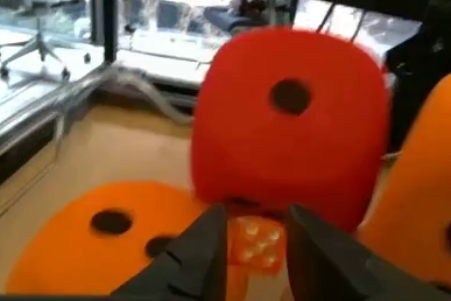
Prompt: What left/right and up/down correction puts the red die near 289,126 dead ahead of the jaws?
Response: 0.020 m to the right, 0.013 m up

Prompt: How far ahead of the fingertips, along the gripper's axis, is the red die near 289,126?
Response: 0.054 m

